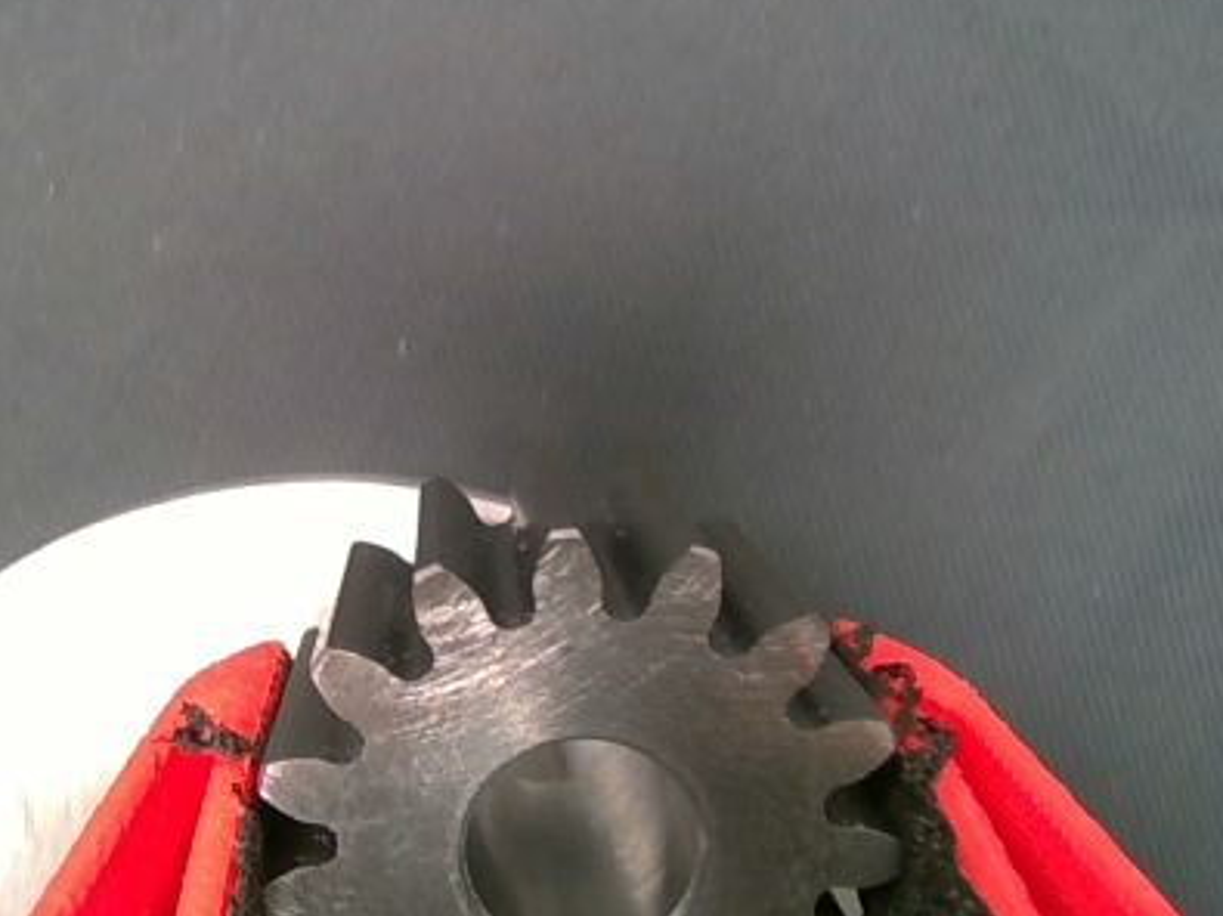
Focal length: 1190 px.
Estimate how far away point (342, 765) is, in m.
0.074
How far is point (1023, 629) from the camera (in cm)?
13.5
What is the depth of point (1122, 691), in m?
0.136
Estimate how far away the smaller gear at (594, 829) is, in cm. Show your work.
True size ≈ 3.9 cm
Endpoints: (267, 746), (843, 892)
Size in the image = √((843 − 267)² + (892 − 746)²) = 594 px
Depth = focal length × true size ÷ size in the image = 1190 × 3.9 ÷ 594 = 7.8 cm
